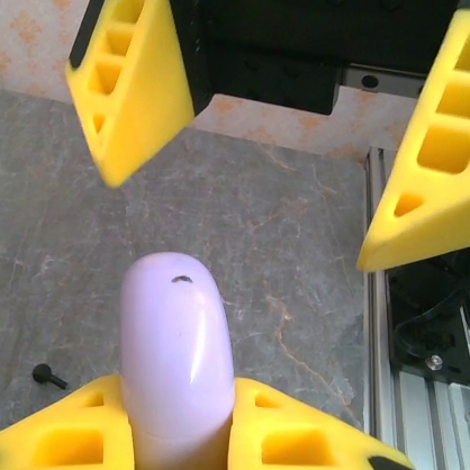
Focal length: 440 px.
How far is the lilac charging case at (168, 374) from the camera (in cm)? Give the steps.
Actual size ≈ 1.9 cm
Edges: (120, 374), (233, 374)
Size in pixels = 233 − 120 = 113 px
Depth = focal length × actual size ÷ size in pixels = 440 × 1.9 ÷ 113 = 7.4 cm
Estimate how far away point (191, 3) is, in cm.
15.5
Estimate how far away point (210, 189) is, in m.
0.590
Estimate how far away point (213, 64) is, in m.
0.180
